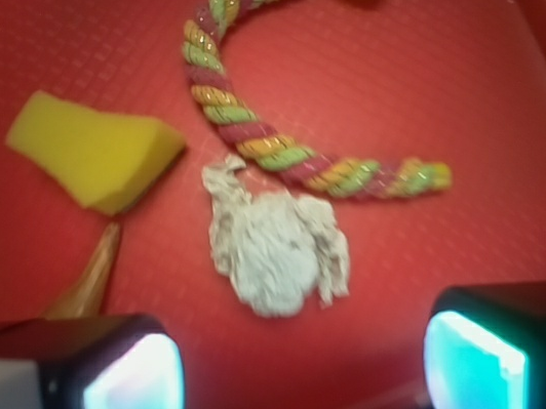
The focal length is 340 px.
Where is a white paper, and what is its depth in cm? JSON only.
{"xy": [275, 246], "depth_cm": 11.7}
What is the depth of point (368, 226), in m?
0.162
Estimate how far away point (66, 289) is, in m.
0.143
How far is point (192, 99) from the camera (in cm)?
16.0
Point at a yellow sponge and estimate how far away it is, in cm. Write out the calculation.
Pixel: (92, 150)
Edge pixels: (37, 92), (150, 186)
Apparent size = sqrt((150 - 37)^2 + (186 - 92)^2) = 147 px
Real size ≈ 5.6 cm
Depth = focal length * real size / apparent size = 340 * 5.6 / 147 = 13.0 cm
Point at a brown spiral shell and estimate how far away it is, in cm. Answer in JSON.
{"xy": [88, 278], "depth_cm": 13.7}
